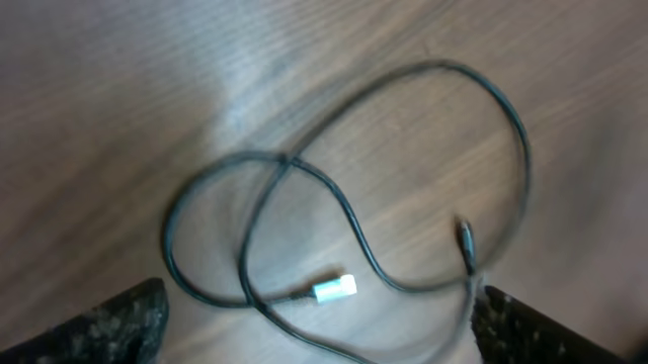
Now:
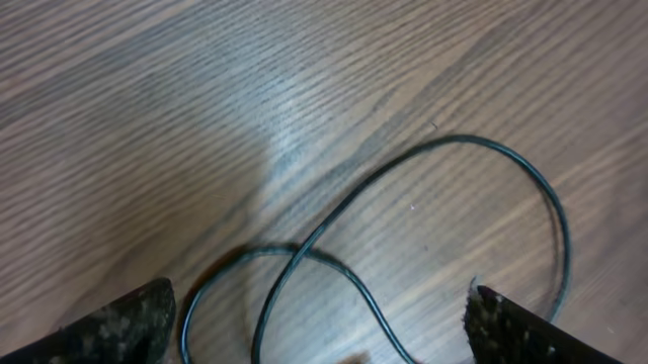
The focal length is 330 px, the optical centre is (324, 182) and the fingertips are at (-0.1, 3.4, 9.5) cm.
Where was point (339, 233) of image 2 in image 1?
[325, 145]
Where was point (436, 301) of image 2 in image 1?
[408, 220]
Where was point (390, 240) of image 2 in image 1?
[372, 158]
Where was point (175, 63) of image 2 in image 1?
out of view
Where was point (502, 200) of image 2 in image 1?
[476, 130]
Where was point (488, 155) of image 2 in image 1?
[469, 84]
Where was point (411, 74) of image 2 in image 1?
out of view
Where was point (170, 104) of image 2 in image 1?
out of view
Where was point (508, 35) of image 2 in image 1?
out of view
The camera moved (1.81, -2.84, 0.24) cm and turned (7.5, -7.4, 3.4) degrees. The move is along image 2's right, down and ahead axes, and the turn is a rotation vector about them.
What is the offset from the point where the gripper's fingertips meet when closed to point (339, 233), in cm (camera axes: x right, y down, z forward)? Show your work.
In image 1: (325, 145)
Lens distortion: small
Corrected for the turn = (325, 145) rotated by (-7.5, 7.4, -3.4) degrees = (367, 187)
Disparity in y = 187 - 233 = -46 px
Pixels from centre = 187 - 182 = 5 px
Depth = (focal length × move down - pixels from centre × move ahead) / disparity = (330 × (-2.84) - 5 × 0.24) / (-46) = (-937.2 - 1.2) / (-46) = -938.4 / (-46) = 20.4 cm
Right of the camera = (x - centre x) × depth / focal length = (339 - 324) × 20.4 / 330 = 0.9 cm
Down from the camera = (y - centre y) × depth / focal length = (233 - 182) × 20.4 / 330 = 3.2 cm
Offset = (right, down, depth) - fingertips = (0.9, 3.2, 20.4) - (-0.1, 3.4, 9.5) = (1.0, -0.2, 10.9) cm
Is that point where the fingertips would close? no
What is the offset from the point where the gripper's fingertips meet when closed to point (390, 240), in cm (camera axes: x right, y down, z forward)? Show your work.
In image 1: (372, 158)
Lens distortion: small
Corrected for the turn = (372, 158) rotated by (-7.5, 7.4, -3.4) degrees = (416, 197)
Disparity in y = 197 - 240 = -43 px
Pixels from centre = 197 - 182 = 15 px
Depth = (focal length × move down - pixels from centre × move ahead) / disparity = (330 × (-2.84) - 15 × 0.24) / (-43) = (-937.2 - 3.6) / (-43) = -940.8 / (-43) = 21.9 cm
Right of the camera = (x - centre x) × depth / focal length = (390 - 324) × 21.9 / 330 = 4.4 cm
Down from the camera = (y - centre y) × depth / focal length = (240 - 182) × 21.9 / 330 = 3.8 cm
Offset = (right, down, depth) - fingertips = (4.4, 3.8, 21.9) - (-0.1, 3.4, 9.5) = (4.5, 0.4, 12.4) cm
Is that point where the fingertips would close? no
